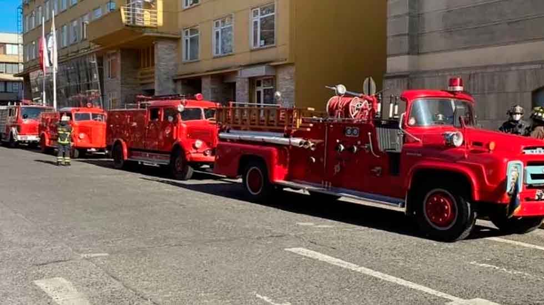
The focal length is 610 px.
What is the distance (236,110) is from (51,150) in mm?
17351

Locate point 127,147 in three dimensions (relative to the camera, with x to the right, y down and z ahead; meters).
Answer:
(-4.54, -0.15, 19.22)

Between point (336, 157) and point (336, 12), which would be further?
point (336, 12)

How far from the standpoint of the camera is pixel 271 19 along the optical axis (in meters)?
25.6

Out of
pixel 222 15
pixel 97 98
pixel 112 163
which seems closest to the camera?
pixel 112 163

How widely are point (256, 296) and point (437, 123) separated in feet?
15.8

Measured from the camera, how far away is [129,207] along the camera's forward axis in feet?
36.6

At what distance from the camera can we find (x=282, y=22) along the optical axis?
24672 mm

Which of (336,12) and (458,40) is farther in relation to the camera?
(336,12)

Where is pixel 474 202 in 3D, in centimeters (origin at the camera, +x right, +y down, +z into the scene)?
(267, 66, 807)

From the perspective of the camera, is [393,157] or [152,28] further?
[152,28]

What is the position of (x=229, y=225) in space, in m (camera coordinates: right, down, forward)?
(-0.65, 1.12, 9.37)

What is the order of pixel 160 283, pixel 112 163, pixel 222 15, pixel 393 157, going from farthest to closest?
pixel 222 15 → pixel 112 163 → pixel 393 157 → pixel 160 283

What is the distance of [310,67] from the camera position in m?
24.9

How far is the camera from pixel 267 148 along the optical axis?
1163 centimetres

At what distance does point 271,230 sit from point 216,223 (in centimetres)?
101

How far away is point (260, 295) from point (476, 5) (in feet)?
47.0

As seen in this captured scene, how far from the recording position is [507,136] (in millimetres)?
8234

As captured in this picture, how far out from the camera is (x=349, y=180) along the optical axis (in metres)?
10.1

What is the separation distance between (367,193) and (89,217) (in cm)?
453

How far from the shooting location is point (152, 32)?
32.7 m

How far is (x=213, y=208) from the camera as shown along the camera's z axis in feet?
36.7

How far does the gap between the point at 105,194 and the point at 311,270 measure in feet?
24.9
